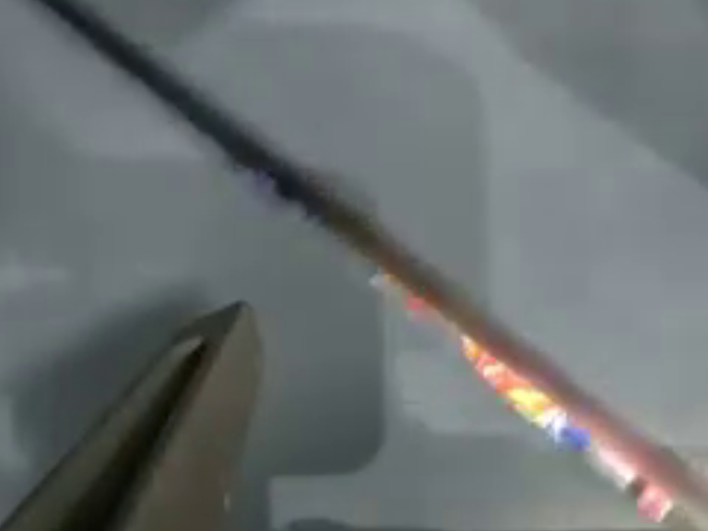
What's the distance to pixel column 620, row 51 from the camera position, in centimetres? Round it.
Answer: 15 centimetres
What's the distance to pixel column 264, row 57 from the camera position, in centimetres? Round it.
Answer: 16 centimetres
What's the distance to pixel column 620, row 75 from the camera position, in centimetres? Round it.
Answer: 15 centimetres
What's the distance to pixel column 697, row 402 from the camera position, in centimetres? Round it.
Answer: 14 centimetres
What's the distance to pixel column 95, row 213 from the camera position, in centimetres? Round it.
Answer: 16 centimetres
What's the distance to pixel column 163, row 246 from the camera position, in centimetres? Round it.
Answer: 16 centimetres
